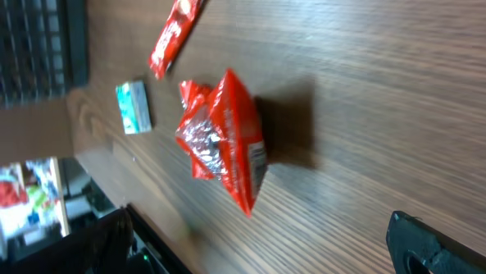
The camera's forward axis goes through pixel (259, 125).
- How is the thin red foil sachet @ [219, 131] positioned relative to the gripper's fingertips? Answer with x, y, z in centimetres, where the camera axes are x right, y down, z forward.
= (-2.9, -3.1, 9.9)
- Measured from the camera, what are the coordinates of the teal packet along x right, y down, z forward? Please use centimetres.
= (-18.0, -3.8, 37.4)
